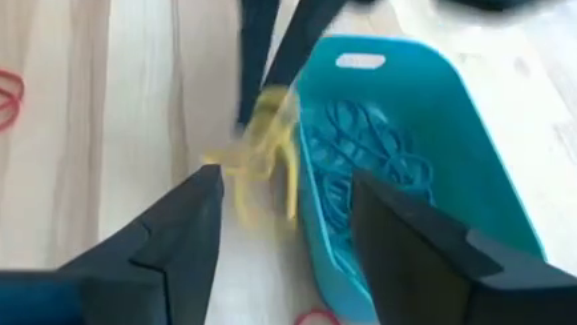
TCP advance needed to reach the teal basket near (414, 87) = 17 cm
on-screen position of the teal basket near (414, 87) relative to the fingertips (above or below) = above
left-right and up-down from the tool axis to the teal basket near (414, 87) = 10 cm to the right, then 3 cm down
